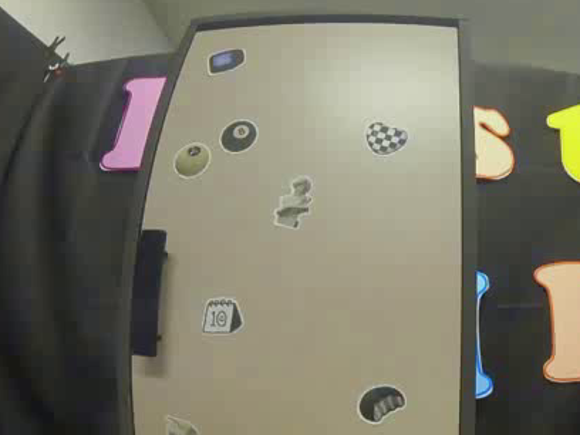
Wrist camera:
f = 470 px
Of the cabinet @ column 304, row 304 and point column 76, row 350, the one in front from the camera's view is the cabinet @ column 304, row 304.
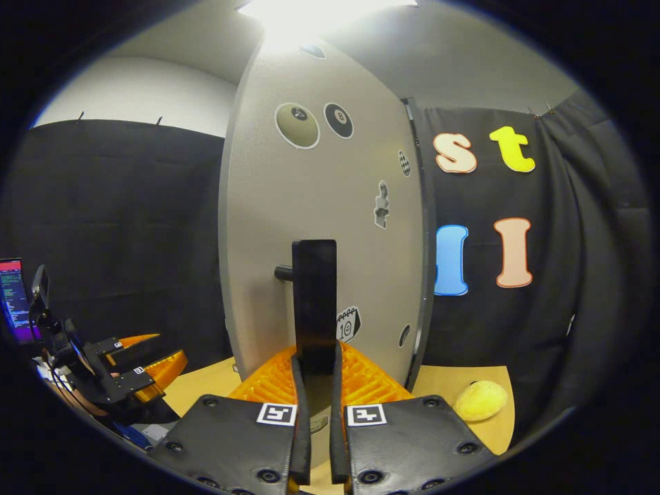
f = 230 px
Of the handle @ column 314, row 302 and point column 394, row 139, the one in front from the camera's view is the handle @ column 314, row 302.
